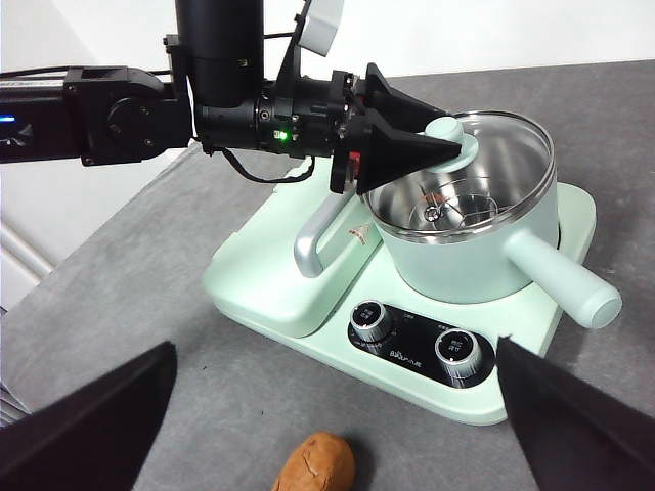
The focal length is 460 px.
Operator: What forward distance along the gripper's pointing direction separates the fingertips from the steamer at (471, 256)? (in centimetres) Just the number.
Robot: 22.3
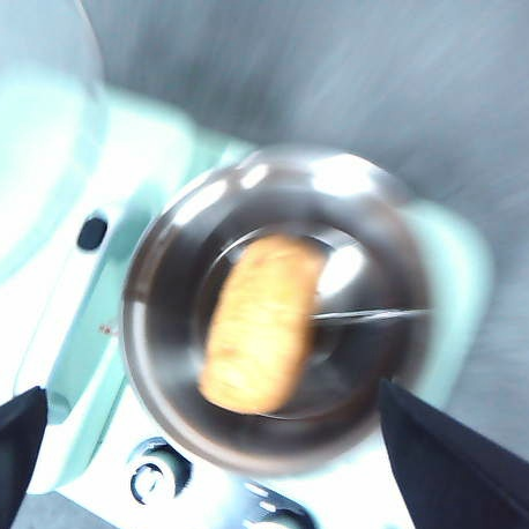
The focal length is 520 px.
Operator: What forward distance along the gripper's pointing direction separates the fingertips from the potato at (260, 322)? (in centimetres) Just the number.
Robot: 12.4
